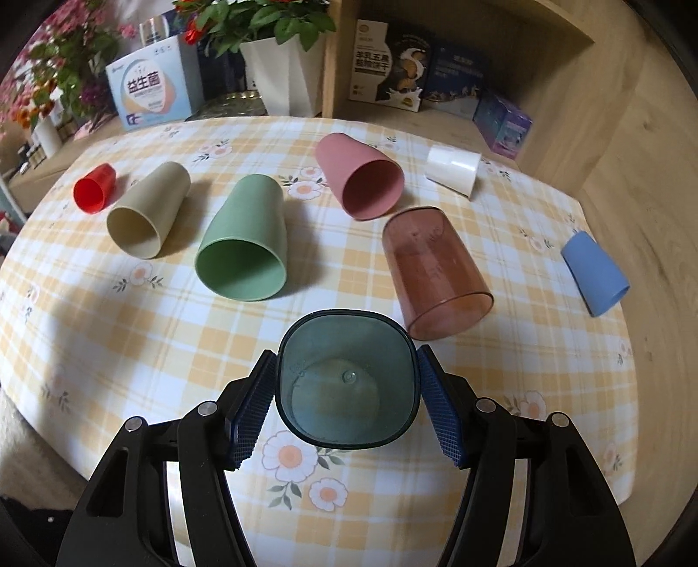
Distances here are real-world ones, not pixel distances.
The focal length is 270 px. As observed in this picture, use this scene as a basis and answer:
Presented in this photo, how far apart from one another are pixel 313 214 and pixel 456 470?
0.275m

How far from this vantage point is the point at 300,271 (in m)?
0.241

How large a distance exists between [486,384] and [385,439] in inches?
6.12

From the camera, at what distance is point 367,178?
11.41 inches

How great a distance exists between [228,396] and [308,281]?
0.162m

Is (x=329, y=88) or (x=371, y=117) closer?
(x=329, y=88)

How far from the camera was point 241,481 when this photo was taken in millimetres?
146

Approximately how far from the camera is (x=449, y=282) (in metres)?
0.168

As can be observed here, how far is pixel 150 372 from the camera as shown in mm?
177

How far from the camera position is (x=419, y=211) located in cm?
20.9

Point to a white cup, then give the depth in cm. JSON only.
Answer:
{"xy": [453, 170], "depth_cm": 29.7}

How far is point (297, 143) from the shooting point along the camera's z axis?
0.361m

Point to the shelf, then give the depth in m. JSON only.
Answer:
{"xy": [436, 114], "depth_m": 0.554}

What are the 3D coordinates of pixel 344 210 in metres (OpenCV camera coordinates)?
(0.000, -0.078, 0.259)

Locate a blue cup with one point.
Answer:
(596,273)

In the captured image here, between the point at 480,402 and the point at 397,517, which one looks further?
the point at 397,517

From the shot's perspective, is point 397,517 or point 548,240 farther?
point 548,240

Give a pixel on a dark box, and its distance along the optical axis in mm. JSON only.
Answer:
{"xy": [383, 65], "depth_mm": 448}

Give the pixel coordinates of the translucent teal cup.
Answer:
(345, 383)

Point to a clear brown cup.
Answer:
(436, 273)

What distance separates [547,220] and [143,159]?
27.55 inches

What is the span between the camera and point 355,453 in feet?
0.545

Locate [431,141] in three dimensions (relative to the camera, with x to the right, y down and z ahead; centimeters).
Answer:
(15.3, -26.2, 41.0)
